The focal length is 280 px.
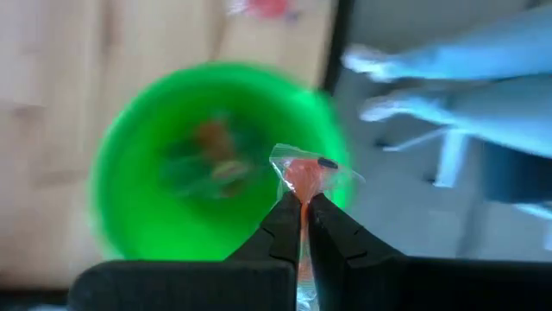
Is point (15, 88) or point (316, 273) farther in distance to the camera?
point (15, 88)

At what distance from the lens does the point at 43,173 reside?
262mm

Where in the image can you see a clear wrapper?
(304,177)

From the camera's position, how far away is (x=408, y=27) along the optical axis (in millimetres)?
1281

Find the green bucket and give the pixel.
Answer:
(216, 164)

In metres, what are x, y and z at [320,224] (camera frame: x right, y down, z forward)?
(0.012, 0.018, 0.078)

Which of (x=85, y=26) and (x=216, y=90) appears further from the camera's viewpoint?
(x=85, y=26)

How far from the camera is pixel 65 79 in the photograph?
0.25 metres

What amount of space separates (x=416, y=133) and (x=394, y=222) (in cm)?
48.9

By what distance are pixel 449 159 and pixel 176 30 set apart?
1600 mm

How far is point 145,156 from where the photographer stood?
0.669 ft

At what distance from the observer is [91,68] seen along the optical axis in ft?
0.85

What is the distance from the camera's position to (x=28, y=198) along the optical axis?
262 millimetres

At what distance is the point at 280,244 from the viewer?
65 mm

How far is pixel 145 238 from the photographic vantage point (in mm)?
197

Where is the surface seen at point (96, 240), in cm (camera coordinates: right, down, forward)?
(-18.9, 8.6, 28.7)

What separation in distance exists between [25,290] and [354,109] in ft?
4.04

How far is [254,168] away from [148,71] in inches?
5.59

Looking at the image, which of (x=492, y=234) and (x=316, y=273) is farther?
(x=492, y=234)
